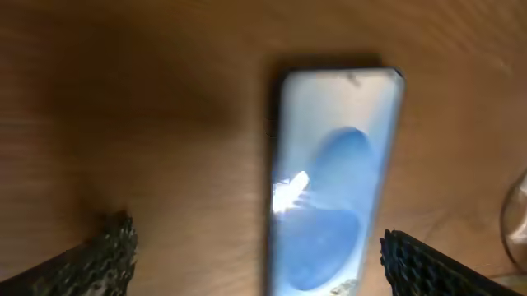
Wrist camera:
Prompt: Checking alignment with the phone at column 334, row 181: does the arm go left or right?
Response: right

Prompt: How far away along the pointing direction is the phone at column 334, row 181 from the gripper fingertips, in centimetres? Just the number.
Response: 5.0

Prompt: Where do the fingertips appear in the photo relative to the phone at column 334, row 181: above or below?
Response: below

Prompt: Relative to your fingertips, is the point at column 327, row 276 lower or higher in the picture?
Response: lower

